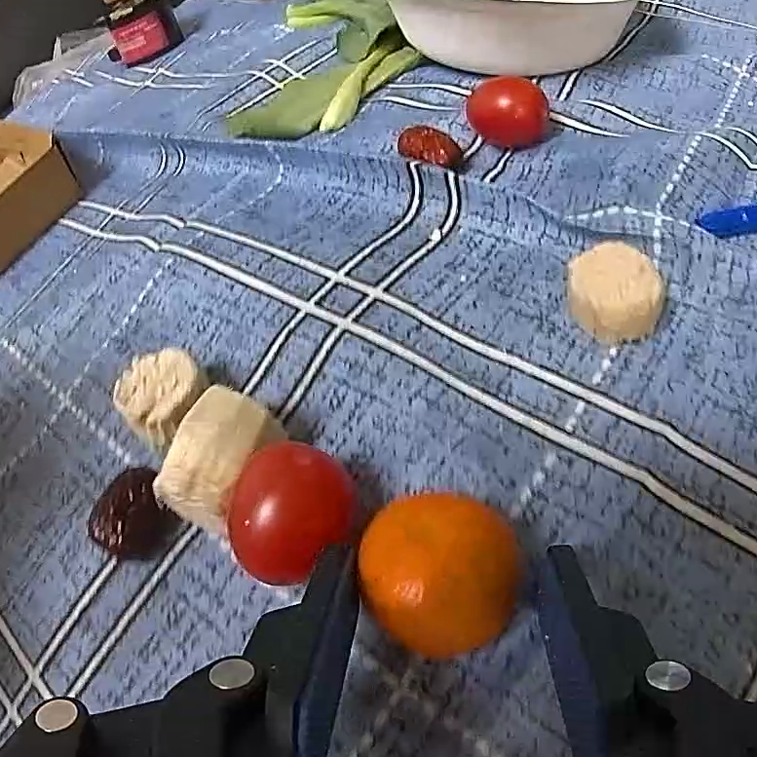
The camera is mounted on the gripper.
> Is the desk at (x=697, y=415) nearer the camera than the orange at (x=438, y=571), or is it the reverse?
The orange.
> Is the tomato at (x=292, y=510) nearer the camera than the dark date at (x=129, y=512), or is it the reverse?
The tomato.
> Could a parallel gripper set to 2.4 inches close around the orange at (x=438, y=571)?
Yes.
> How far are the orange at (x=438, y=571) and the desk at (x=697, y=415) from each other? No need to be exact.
3 inches.
